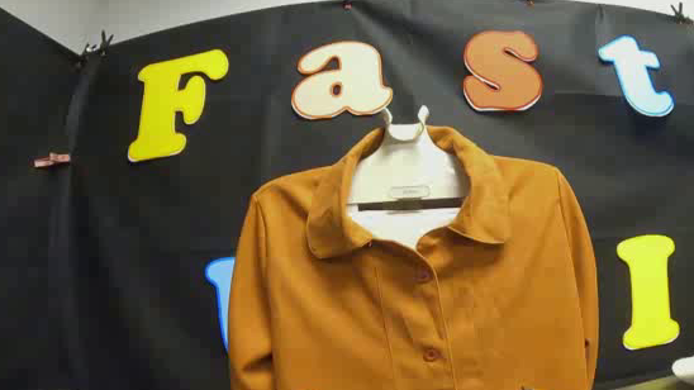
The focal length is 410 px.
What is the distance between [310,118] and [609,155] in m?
0.716

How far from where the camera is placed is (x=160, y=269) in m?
0.901

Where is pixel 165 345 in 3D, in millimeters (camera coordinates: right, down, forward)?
(-450, 391, 864)

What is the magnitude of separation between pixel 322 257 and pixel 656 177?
90.1cm

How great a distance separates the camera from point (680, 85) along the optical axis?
0.868 m

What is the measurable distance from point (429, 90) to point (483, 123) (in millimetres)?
151

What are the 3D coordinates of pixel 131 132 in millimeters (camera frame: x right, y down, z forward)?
(-575, -194, 979)

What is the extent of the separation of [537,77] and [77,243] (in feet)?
4.184

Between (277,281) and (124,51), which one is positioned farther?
(124,51)

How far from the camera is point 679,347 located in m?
0.729

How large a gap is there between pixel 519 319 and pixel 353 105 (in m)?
0.655

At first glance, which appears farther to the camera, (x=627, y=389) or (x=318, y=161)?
(x=318, y=161)

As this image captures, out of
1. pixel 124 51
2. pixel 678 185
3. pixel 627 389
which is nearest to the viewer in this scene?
pixel 627 389

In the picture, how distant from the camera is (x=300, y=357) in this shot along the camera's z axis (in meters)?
0.408

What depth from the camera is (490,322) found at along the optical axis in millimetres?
399

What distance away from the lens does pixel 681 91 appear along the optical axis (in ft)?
2.834

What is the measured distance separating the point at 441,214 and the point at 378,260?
0.090 m

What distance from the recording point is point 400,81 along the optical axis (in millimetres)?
915

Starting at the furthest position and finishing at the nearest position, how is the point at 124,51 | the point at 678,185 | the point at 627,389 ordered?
the point at 124,51 → the point at 678,185 → the point at 627,389

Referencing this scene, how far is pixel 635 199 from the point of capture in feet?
2.723

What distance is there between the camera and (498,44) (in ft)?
3.041

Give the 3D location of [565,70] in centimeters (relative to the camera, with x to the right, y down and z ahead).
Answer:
(53.5, -37.7, 90.3)

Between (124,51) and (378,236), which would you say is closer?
(378,236)
